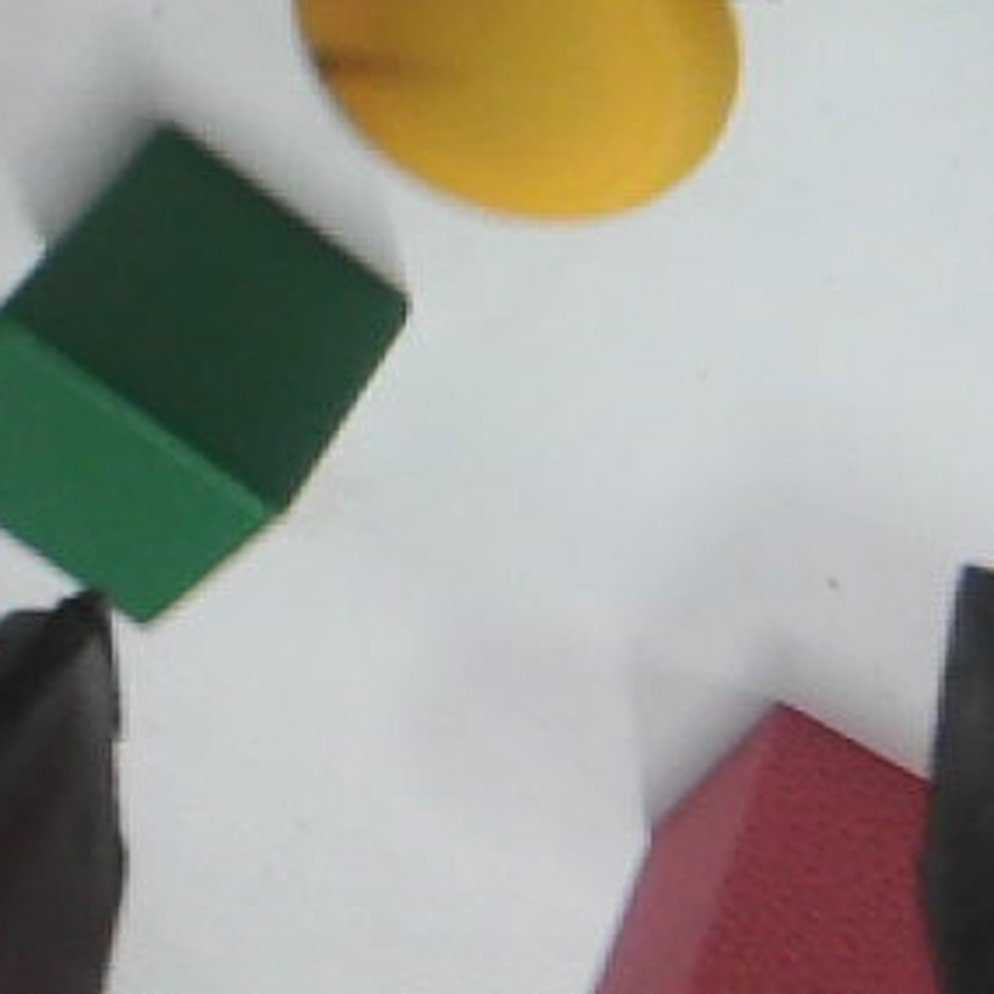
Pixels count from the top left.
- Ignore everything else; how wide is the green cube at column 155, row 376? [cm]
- 4.6 centimeters
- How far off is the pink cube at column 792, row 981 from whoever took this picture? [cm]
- 25.9 centimeters
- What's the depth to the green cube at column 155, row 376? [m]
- 0.228 meters
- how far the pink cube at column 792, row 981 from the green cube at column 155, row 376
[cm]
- 13.1 centimeters
